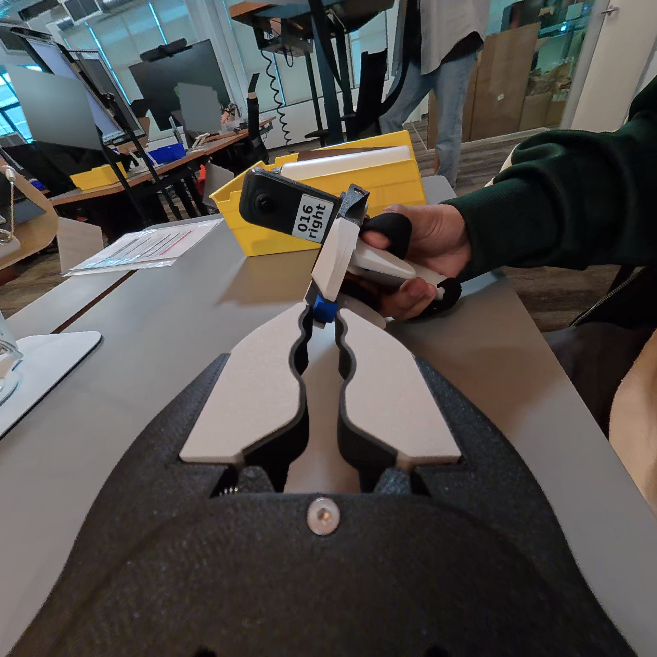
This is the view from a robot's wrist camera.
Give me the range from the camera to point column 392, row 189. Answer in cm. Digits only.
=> 34.6
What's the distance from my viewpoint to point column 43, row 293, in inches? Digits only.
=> 103.2
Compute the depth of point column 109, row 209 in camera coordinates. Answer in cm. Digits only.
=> 211.2
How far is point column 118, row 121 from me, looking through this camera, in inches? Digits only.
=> 47.9
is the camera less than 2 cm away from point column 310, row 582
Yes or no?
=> no
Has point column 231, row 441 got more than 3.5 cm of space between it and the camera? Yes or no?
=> yes
